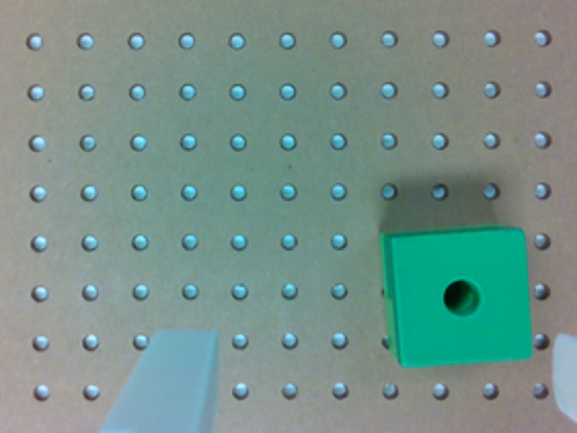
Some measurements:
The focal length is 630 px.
The estimated width of the green cube @ (440, 321) is 64mm.
